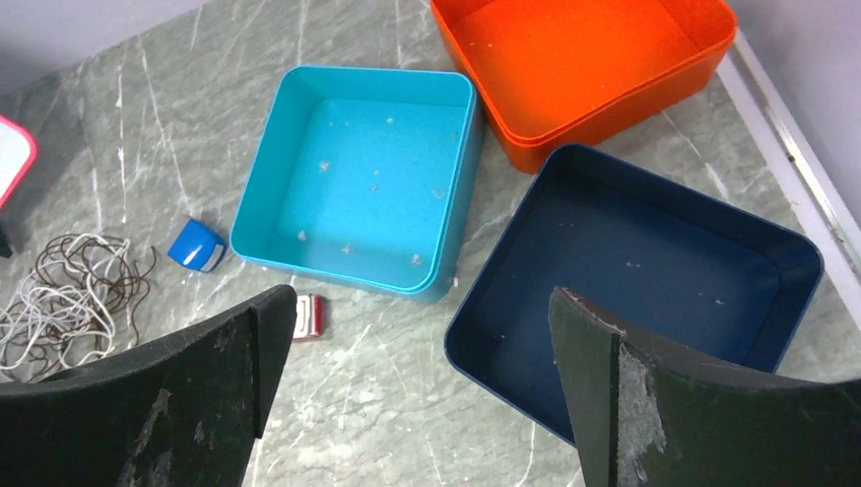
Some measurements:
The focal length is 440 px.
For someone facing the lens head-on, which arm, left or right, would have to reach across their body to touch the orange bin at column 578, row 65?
Right

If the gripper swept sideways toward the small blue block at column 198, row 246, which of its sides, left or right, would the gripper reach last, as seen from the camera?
Left

